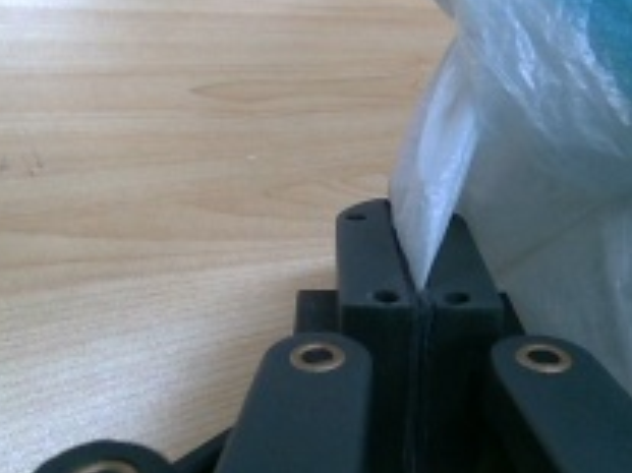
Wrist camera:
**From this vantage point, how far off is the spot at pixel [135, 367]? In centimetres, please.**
20.2 cm

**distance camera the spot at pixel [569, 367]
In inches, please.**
2.9 in

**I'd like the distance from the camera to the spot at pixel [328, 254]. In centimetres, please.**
25.9 cm

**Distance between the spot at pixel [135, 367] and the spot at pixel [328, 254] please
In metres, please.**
0.089 m

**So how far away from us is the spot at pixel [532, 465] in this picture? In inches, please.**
2.5 in

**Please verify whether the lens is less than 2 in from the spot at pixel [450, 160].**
no

